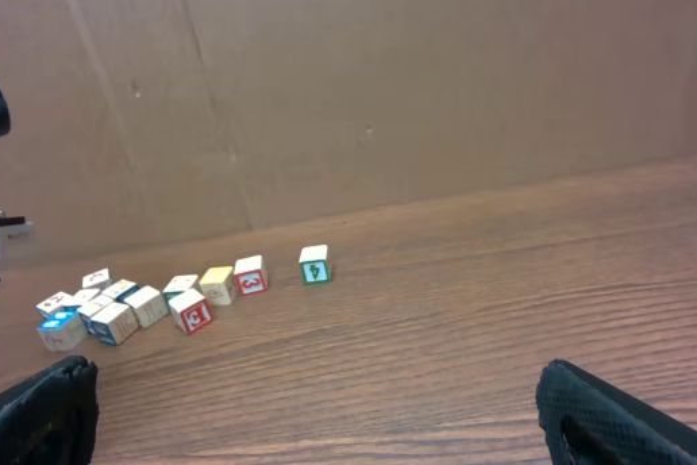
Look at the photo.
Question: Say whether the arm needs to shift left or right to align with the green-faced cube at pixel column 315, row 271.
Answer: Left.

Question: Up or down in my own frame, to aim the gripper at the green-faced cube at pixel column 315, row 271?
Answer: Down.

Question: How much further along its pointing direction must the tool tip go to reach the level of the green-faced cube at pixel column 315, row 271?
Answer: 13.3 in.

